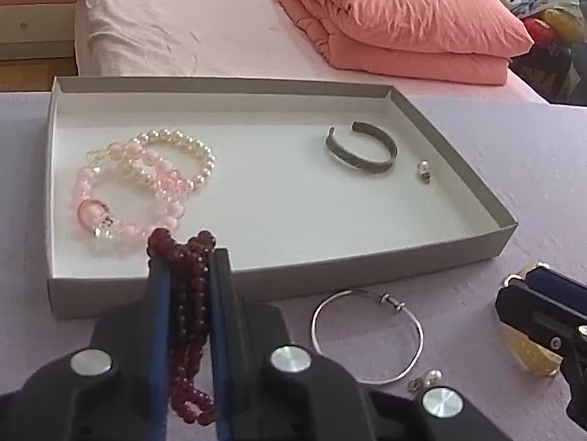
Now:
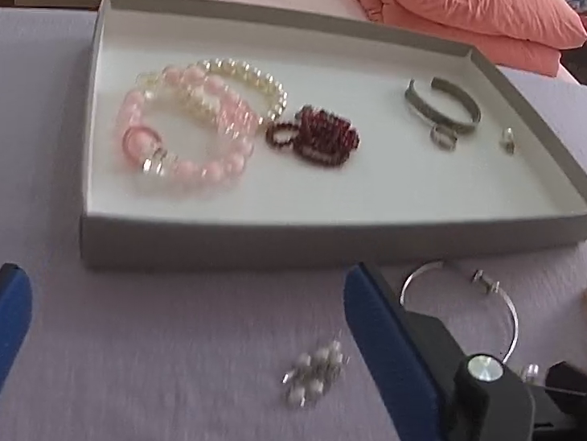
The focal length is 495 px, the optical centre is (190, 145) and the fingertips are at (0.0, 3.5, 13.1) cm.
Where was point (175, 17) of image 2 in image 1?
[117, 94]
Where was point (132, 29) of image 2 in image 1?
[81, 108]
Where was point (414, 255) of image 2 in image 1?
[330, 286]
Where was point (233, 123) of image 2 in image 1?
[167, 190]
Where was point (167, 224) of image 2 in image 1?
[117, 280]
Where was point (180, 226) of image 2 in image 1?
[128, 280]
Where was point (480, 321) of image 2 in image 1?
[388, 336]
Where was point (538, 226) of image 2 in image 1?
[448, 248]
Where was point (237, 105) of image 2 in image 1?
[170, 173]
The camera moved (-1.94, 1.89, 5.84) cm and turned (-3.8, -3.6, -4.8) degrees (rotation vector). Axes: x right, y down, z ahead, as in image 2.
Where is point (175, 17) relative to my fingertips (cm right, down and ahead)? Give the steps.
In image 1: (117, 94)
Lens distortion: too large to triangulate
Estimated depth ≈ 35.0 cm
Right of the camera ≈ -1.0 cm
Down from the camera ≈ -9.3 cm
From the fingertips = (right, down, depth) − fingertips = (-1.0, -9.3, 35.0) − (0.0, 3.5, 13.1) = (-1.0, -12.8, 21.9) cm
Would closing now pinch that exact spot? no
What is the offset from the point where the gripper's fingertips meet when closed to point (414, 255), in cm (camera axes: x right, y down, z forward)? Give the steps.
In image 1: (330, 286)
Lens distortion: too large to triangulate
Estimated depth ≈ 22.2 cm
Right of the camera ≈ 11.1 cm
Down from the camera ≈ 5.4 cm
From the fingertips = (right, down, depth) − fingertips = (11.1, 5.4, 22.2) − (0.0, 3.5, 13.1) = (11.1, 1.9, 9.1) cm
Would closing now pinch that exact spot? no
